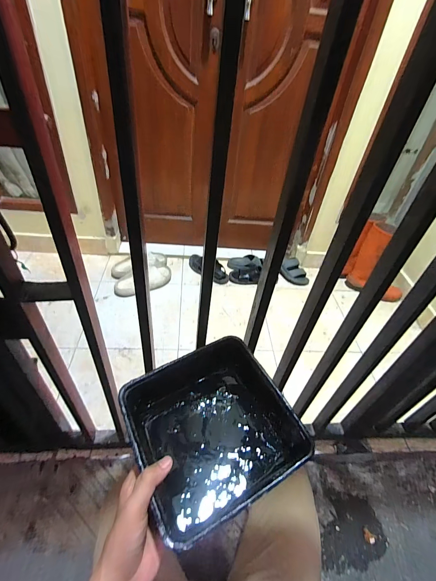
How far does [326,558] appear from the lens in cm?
83.5

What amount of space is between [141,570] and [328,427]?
758 mm

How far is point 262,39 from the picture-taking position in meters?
1.131

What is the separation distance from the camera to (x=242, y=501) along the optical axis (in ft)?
1.039

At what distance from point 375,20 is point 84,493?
6.074 feet

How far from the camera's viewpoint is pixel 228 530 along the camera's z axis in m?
0.832

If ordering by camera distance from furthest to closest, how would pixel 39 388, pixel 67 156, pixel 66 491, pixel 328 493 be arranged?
pixel 67 156 > pixel 328 493 > pixel 66 491 > pixel 39 388

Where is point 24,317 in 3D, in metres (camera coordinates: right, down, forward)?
(-0.306, 0.043, 0.453)

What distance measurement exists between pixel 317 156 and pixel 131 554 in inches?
60.09

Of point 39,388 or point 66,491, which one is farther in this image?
point 66,491

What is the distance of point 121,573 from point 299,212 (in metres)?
1.573

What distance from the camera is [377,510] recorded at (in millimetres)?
923

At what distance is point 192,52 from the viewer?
1150 millimetres

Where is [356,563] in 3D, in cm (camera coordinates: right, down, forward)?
(40.1, 79.2, 82.8)

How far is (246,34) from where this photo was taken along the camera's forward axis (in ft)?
3.581

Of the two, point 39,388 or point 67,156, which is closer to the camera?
point 39,388

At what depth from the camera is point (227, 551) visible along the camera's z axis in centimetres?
80.6

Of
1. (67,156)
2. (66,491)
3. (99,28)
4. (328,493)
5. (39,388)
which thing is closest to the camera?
(39,388)

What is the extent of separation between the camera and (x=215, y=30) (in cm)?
109.2

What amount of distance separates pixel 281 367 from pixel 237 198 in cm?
108.9

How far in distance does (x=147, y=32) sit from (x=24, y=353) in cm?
123.8

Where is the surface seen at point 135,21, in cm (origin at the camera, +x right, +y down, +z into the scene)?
(-30.7, -100.6, 106.8)
